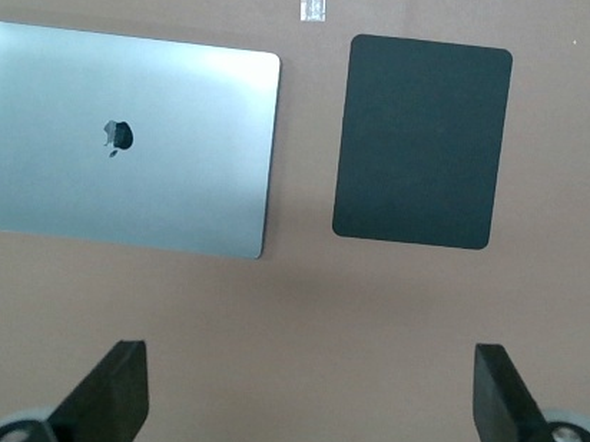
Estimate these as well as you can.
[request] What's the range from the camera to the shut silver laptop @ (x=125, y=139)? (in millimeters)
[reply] 560 mm, roughly.
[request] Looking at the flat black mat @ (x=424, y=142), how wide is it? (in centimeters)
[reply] It's about 16.4 cm across.
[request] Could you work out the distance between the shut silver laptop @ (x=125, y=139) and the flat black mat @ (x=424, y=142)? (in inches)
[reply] About 11.9 in apart.
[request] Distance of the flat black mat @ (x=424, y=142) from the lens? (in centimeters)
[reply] I'd estimate 56.6 cm.
